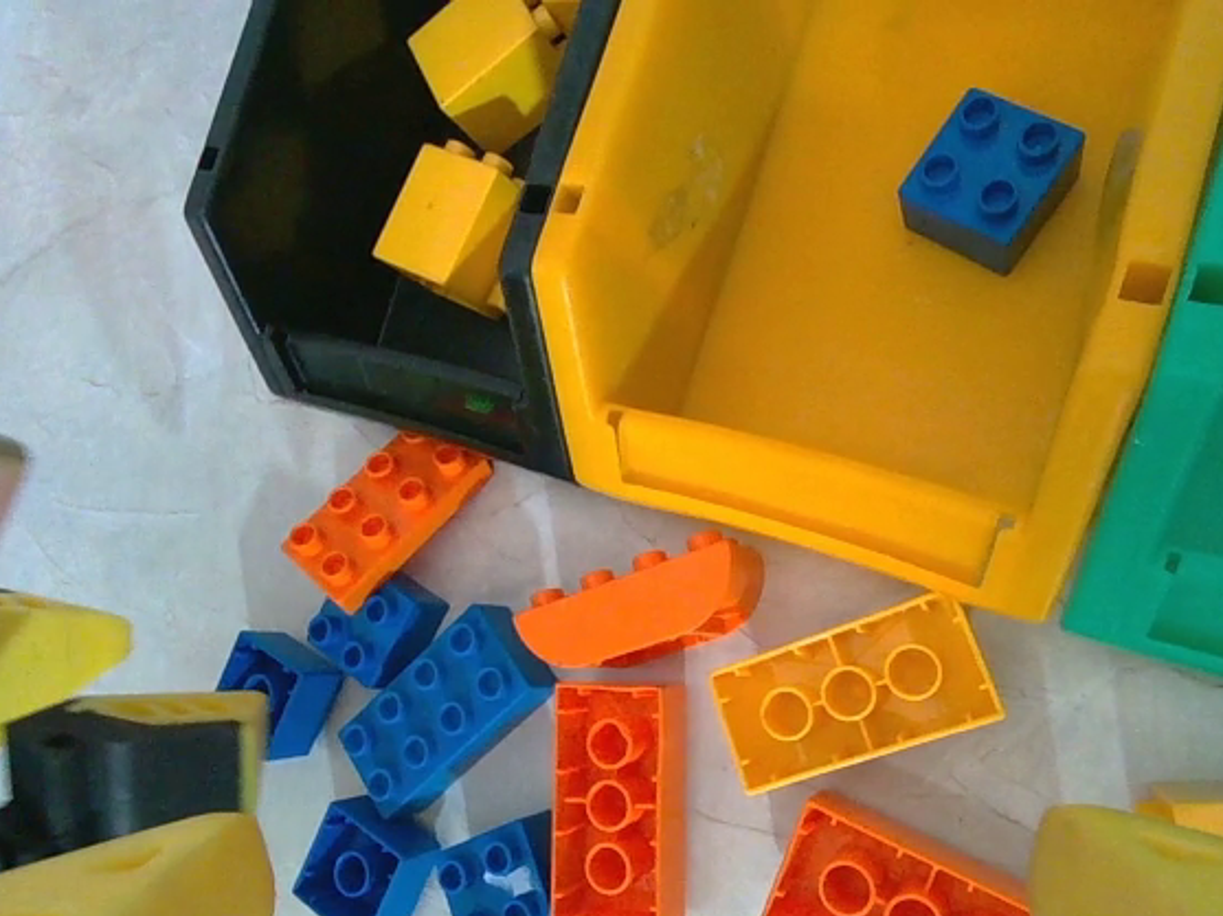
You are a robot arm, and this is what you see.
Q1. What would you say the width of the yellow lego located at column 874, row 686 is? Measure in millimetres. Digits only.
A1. 31

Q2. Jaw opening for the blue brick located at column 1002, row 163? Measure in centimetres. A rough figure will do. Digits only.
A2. 3

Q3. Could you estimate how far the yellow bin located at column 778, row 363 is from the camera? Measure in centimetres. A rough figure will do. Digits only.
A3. 24

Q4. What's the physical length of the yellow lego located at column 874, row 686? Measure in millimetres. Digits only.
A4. 63

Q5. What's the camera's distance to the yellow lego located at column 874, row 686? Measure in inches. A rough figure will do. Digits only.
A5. 8

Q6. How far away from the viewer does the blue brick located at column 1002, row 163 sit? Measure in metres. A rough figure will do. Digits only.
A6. 0.21

